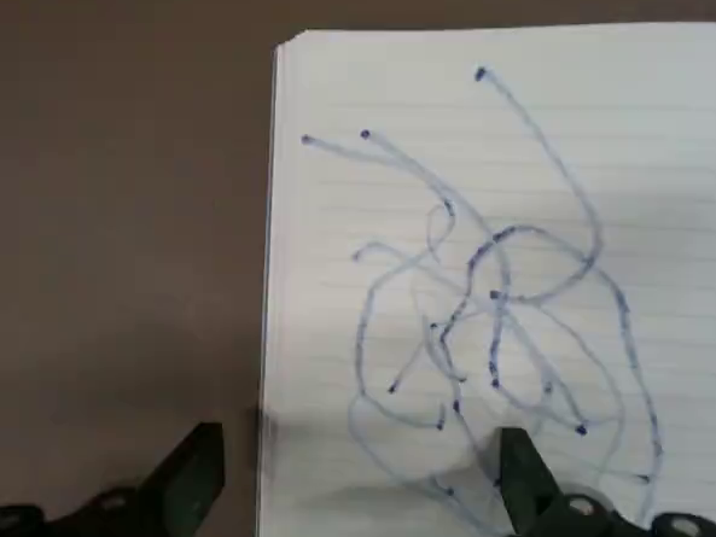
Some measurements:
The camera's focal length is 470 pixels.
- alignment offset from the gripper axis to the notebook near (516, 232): right by 1.8 in and up by 2.6 in
